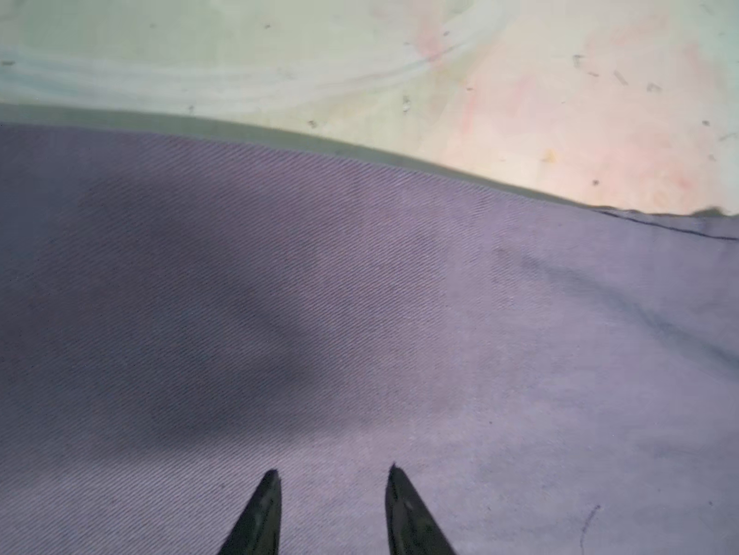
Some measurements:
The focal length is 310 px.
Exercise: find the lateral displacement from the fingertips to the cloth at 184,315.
Left 59mm.
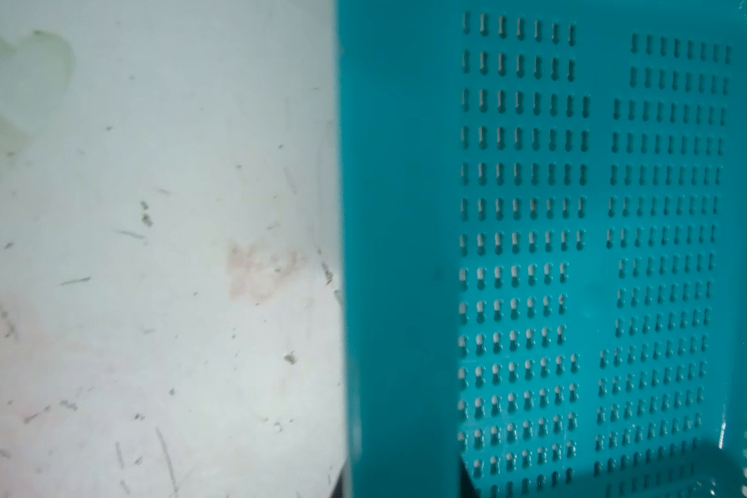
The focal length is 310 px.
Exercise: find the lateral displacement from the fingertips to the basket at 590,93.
Right 90mm.
